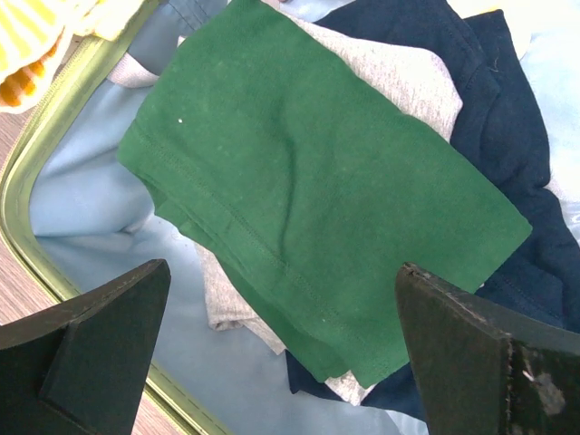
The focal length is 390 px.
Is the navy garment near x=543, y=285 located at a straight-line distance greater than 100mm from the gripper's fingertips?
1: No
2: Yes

2

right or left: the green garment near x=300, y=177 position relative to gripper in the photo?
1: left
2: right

2

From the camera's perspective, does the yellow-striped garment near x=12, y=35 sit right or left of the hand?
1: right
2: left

2

